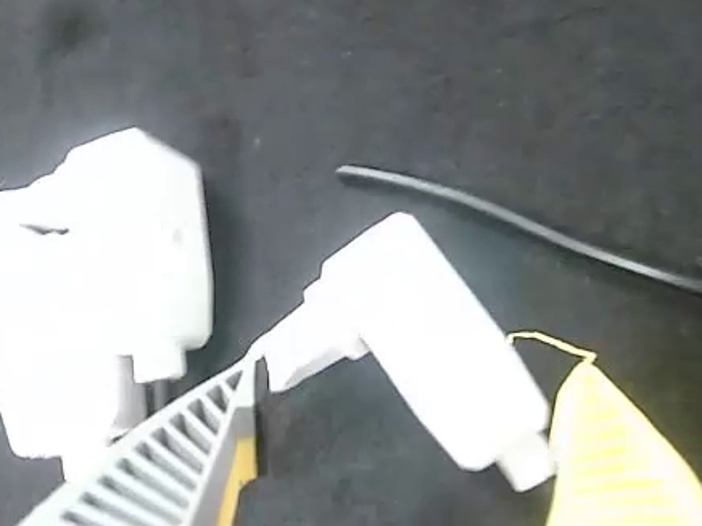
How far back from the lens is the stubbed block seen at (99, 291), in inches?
About 6.4in from the camera.
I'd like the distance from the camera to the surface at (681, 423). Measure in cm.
I'd estimate 15.1cm.
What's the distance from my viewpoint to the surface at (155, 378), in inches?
Estimated at 6.5in.
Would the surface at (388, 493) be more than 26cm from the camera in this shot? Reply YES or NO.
NO
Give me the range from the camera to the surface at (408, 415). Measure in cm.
16.3cm.
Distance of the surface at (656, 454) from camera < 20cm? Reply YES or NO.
YES
